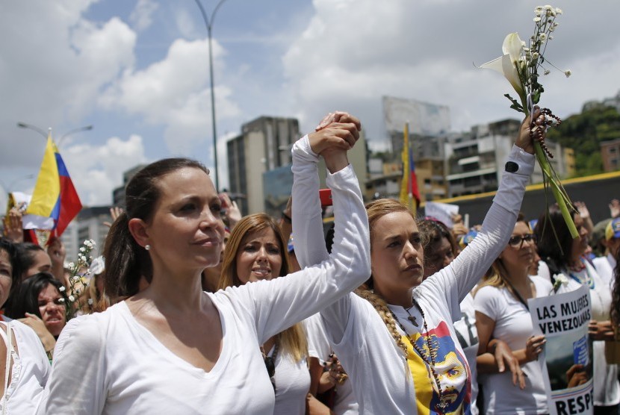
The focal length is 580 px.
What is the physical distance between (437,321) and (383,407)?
54cm

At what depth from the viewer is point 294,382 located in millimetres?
3178

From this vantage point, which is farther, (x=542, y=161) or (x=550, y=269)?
(x=550, y=269)

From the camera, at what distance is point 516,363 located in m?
4.02

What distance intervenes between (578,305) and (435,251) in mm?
1060

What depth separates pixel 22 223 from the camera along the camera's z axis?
24.1 ft

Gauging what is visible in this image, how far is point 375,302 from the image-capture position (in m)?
2.69

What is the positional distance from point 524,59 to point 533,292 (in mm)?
2423

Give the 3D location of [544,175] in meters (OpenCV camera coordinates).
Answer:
(1.14, -0.15, 2.83)

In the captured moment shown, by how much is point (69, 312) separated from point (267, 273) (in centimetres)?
126

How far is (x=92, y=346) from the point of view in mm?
1698

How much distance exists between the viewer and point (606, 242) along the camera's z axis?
6.41 m

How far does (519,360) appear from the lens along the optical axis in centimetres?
407

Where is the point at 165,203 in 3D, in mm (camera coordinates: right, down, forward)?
(-482, -14, 1950)

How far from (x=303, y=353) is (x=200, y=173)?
1646 millimetres

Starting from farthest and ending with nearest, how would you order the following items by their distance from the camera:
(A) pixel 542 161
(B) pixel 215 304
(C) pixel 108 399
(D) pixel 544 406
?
(D) pixel 544 406 → (A) pixel 542 161 → (B) pixel 215 304 → (C) pixel 108 399

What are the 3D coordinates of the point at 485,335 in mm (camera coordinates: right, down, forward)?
(1266, 922, 4207)

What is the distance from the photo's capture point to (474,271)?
300 cm

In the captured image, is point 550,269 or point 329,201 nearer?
point 329,201

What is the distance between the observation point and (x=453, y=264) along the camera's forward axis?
9.98 feet

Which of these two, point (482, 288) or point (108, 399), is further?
point (482, 288)

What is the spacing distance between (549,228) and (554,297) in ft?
4.99

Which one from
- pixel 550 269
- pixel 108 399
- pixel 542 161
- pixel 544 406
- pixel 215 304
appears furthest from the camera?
pixel 550 269
